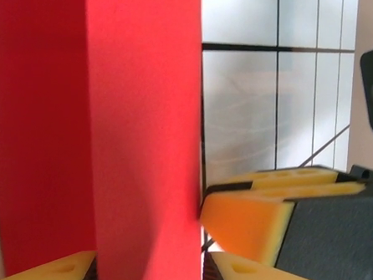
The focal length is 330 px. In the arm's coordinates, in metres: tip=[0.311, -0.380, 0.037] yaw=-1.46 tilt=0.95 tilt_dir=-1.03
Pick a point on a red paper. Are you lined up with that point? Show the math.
Red paper: at (51, 110)
Where the gripper would land, going straight down: (133, 258)
Error right in the image ~ -0.021 m
Error up in the image ~ 0.045 m
Image right, in the arm's axes = (cos(yaw), sin(yaw)) = (cos(-1.46), sin(-1.46)) = (0.111, -0.994)
Image up, in the arm's axes = (-sin(yaw), cos(yaw)) = (0.994, 0.111)
Move = error right * image right + error up * image up = -0.021 * (0.111, -0.994) + 0.045 * (0.994, 0.111) = (0.042, 0.026) m
Goal = tip + move = (0.311, -0.380) + (0.042, 0.026) = (0.353, -0.354) m
Length of the move = sqrt(0.042**2 + 0.026**2) = 0.049 m
Lined up (within 0.02 m)? 0.049 >= 0.02, so no
